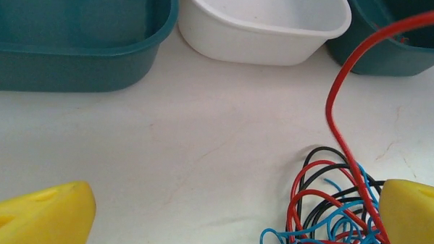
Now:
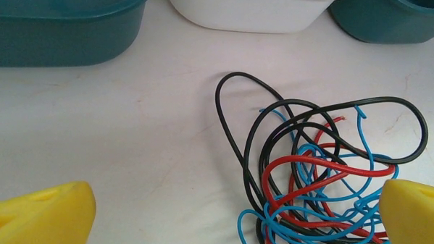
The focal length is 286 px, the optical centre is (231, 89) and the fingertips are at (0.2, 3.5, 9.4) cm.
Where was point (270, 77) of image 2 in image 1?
[271, 106]
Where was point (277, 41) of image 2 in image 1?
[277, 73]
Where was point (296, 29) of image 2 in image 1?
[295, 62]
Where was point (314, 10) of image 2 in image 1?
[311, 46]
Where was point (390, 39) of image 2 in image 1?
[382, 72]
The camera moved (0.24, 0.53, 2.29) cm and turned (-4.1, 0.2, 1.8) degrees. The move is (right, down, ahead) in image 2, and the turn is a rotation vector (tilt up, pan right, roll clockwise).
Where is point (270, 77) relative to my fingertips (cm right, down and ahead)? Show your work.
In image 1: (271, 106)
Lens distortion: small
Corrected for the turn = (271, 106) rotated by (4.1, -0.2, -1.8) degrees = (270, 84)
Parallax in y = 84 - 77 = 7 px, too small to triangulate
Depth ≈ 23.7 cm
Right of the camera = (x - centre x) × depth / focal length = (270 - 231) × 23.7 / 286 = 3.2 cm
Down from the camera = (y - centre y) × depth / focal length = (77 - 89) × 23.7 / 286 = -1.0 cm
From the fingertips = (right, down, depth) - fingertips = (3.2, -1.0, 23.7) - (0.2, 3.5, 9.4) = (3.0, -4.5, 14.3) cm
Between the fingers? no
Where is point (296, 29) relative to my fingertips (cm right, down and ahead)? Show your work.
In image 1: (295, 62)
Lens distortion: small
Corrected for the turn = (295, 62) rotated by (4.1, -0.2, -1.8) degrees = (293, 39)
Parallax in y = 39 - 29 = 10 px
Pixels from centre = 39 - 89 = -50 px
Depth = (focal length × move down - pixels from centre × move ahead) / parallax = (286 × 0.53 - (-50) × 2.29) / 10 = (151.58 - (-114.5)) / 10 = 266.08 / 10 = 26.6 cm
Right of the camera = (x - centre x) × depth / focal length = (296 - 231) × 26.6 / 286 = 6.0 cm
Down from the camera = (y - centre y) × depth / focal length = (29 - 89) × 26.6 / 286 = -5.6 cm
From the fingertips = (right, down, depth) - fingertips = (6.0, -5.6, 26.6) - (0.2, 3.5, 9.4) = (5.8, -9.1, 17.2) cm
Between the fingers? no
